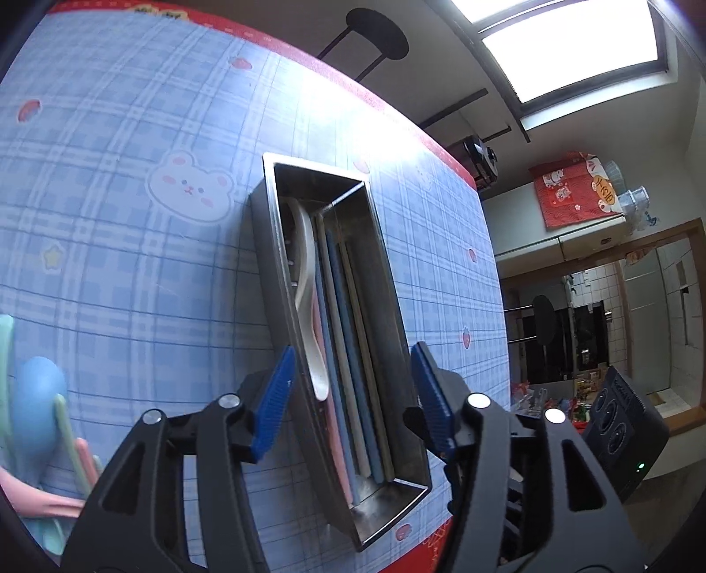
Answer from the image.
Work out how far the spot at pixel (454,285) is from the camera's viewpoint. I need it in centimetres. Roughly 36.9cm from the viewpoint.
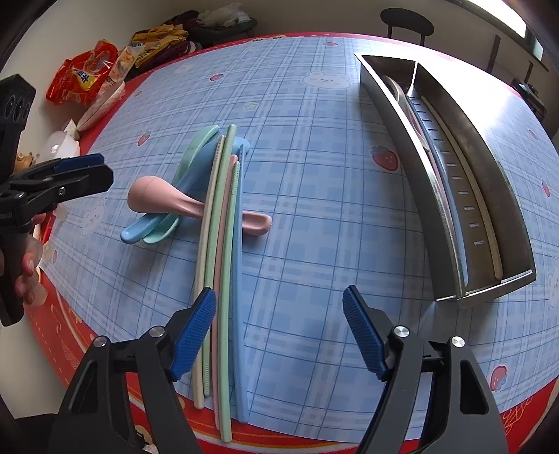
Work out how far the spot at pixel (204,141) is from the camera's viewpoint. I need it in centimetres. Roughly 19.7cm from the viewpoint.
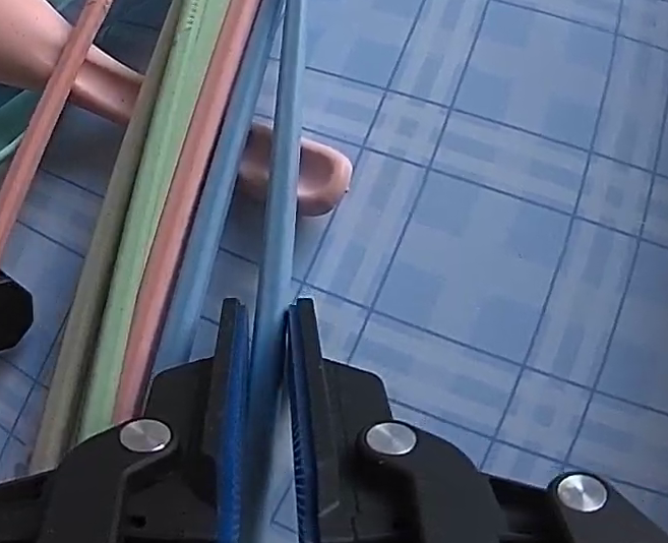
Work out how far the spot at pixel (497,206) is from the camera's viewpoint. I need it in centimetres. Roughly 13.7cm from the viewpoint.
